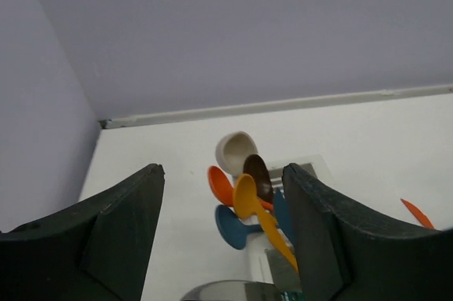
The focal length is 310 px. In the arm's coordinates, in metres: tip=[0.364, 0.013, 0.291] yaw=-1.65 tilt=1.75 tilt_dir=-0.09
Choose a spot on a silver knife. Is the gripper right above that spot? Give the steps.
Silver knife: at (251, 293)
Where the gripper would land: below the image
Offset right in the image: about 0.009 m
Offset up in the image: about -0.009 m, after correcting for the viewing angle (in raw pixels, the point is above the landing spot)
Image right, in the arm's axes = (cos(yaw), sin(yaw)) = (cos(-1.65), sin(-1.65)) = (-0.079, -0.997)
Image up, in the arm's axes = (-sin(yaw), cos(yaw)) = (0.997, -0.079)
Move = offset right * image right + offset up * image up = 0.009 * (-0.079, -0.997) + (-0.009) * (0.997, -0.079) = (-0.010, -0.008) m
Goal = tip + move = (0.364, 0.013) + (-0.010, -0.008) = (0.354, 0.005) m
Length of the move = sqrt((-0.010)^2 + (-0.008)^2) = 0.013 m
Lined up (within 0.02 m)? 0.013 < 0.02, so yes
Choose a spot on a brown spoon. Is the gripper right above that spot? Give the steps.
Brown spoon: at (254, 167)
Where the gripper would land: below the image
Offset right in the image: about 0.017 m
Offset up in the image: about 0.117 m
Image right, in the arm's axes = (cos(yaw), sin(yaw)) = (cos(-1.65), sin(-1.65)) = (-0.079, -0.997)
Image up, in the arm's axes = (-sin(yaw), cos(yaw)) = (0.997, -0.079)
Move = offset right * image right + offset up * image up = 0.017 * (-0.079, -0.997) + 0.117 * (0.997, -0.079) = (0.115, -0.026) m
Goal = tip + move = (0.364, 0.013) + (0.115, -0.026) = (0.479, -0.013) m
Length of the move = sqrt(0.115^2 + (-0.026)^2) = 0.118 m
Lined up (within 0.02 m)? 0.118 >= 0.02, so no
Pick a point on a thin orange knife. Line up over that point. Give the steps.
Thin orange knife: at (419, 215)
Where the gripper would land: below the image
Offset right in the image: about 0.249 m
Offset up in the image: about 0.149 m
Image right, in the arm's axes = (cos(yaw), sin(yaw)) = (cos(-1.65), sin(-1.65)) = (-0.079, -0.997)
Image up, in the arm's axes = (-sin(yaw), cos(yaw)) = (0.997, -0.079)
Move = offset right * image right + offset up * image up = 0.249 * (-0.079, -0.997) + 0.149 * (0.997, -0.079) = (0.129, -0.260) m
Goal = tip + move = (0.364, 0.013) + (0.129, -0.260) = (0.493, -0.247) m
Length of the move = sqrt(0.129^2 + (-0.260)^2) = 0.290 m
Lined up before the move (within 0.02 m)? 0.290 >= 0.02, so no
